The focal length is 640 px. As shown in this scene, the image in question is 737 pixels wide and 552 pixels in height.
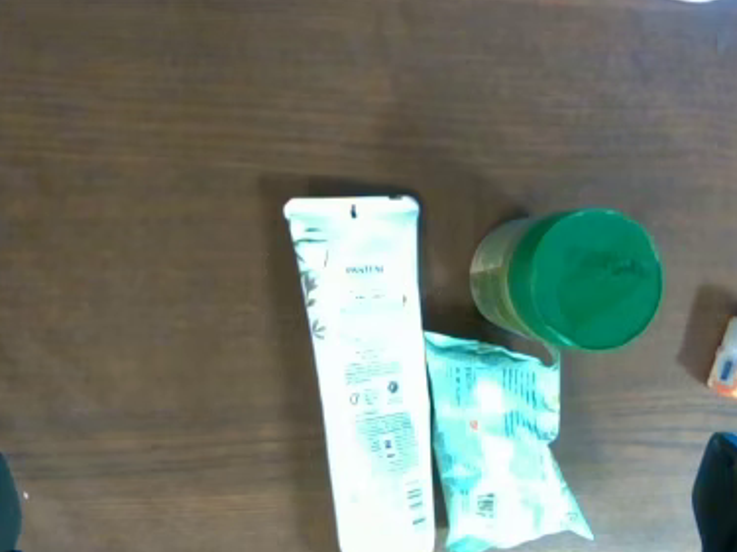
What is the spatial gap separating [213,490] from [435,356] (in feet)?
0.465

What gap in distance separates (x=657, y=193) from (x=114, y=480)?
356 mm

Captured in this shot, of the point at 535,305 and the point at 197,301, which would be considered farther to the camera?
the point at 197,301

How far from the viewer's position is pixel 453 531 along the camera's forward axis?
14.10 inches

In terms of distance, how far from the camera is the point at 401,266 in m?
0.346

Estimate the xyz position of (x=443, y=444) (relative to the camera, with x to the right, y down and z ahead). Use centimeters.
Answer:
(4.0, 9.2, 35.1)

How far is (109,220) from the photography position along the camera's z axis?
0.338 m

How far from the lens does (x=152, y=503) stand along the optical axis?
34.3 centimetres

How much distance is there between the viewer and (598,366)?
388 millimetres

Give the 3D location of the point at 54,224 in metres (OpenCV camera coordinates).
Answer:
(-0.169, -0.027, 0.333)

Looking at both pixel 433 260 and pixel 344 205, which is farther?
pixel 433 260

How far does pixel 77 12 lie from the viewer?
13.19 inches

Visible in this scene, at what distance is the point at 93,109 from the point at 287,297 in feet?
0.483

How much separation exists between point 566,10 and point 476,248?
6.09 inches

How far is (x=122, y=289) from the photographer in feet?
1.115

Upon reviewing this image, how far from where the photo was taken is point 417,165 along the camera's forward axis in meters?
0.369

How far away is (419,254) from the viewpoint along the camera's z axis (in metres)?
0.369

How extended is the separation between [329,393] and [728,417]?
0.256 metres

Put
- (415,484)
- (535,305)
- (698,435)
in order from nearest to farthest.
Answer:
(535,305)
(415,484)
(698,435)

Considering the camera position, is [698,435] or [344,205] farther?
[698,435]

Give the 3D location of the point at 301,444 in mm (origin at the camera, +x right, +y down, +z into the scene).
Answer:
(-38, 94, 357)

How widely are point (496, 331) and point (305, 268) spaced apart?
122 millimetres

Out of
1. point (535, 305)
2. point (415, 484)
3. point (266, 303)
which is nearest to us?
point (535, 305)
